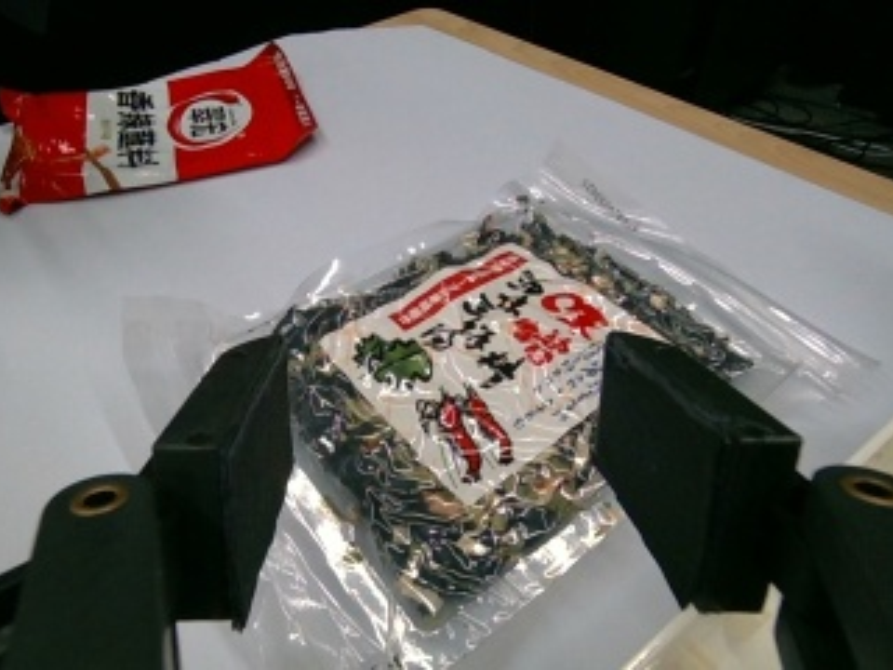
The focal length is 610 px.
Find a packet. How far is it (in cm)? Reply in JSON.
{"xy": [185, 127], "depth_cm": 44.8}
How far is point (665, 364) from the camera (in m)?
0.087
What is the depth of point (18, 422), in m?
0.268
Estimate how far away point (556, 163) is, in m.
0.360
